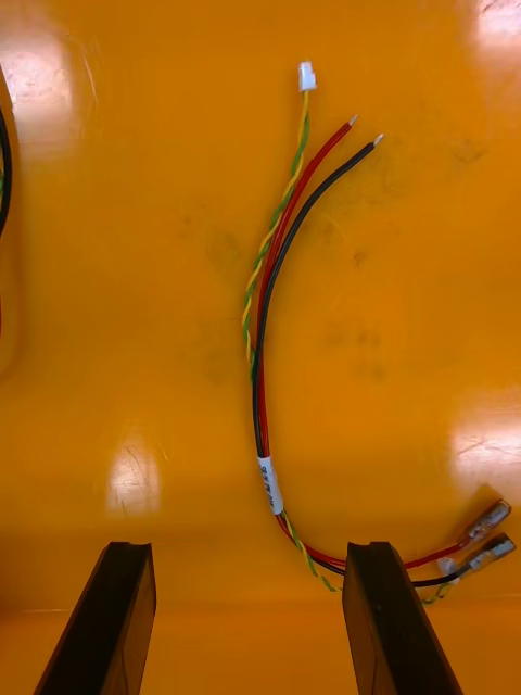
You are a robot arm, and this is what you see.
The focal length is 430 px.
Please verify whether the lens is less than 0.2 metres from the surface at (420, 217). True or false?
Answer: true
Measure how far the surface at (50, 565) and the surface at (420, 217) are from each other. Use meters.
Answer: 0.179
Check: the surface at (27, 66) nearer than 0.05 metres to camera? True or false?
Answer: false
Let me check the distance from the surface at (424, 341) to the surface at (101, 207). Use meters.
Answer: 0.100
